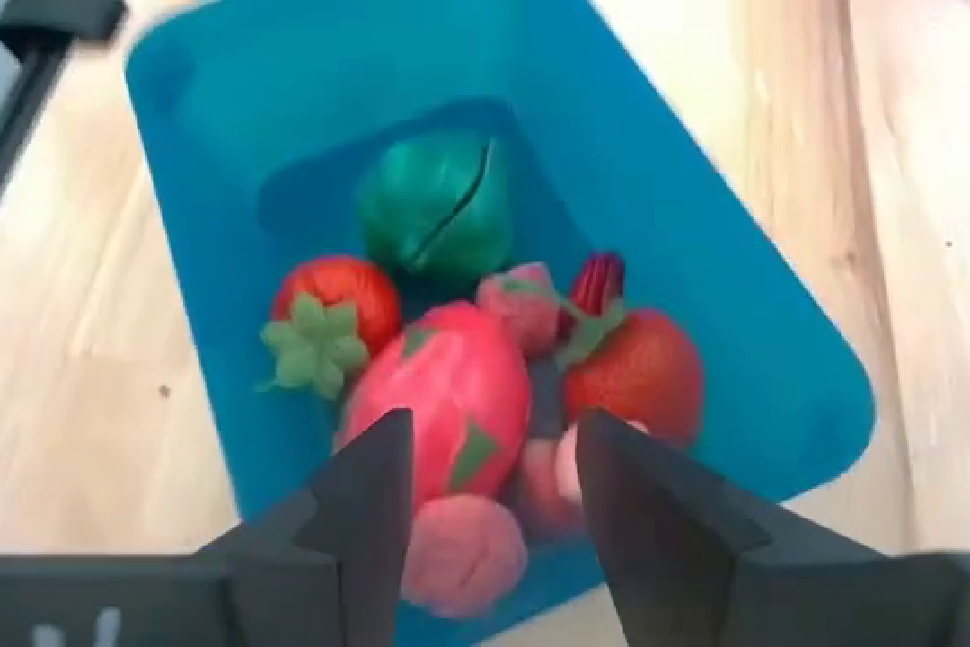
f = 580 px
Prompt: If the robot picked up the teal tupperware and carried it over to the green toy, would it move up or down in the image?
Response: down

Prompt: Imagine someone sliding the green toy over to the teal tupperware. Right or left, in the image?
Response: left

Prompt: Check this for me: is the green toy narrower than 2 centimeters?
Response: no

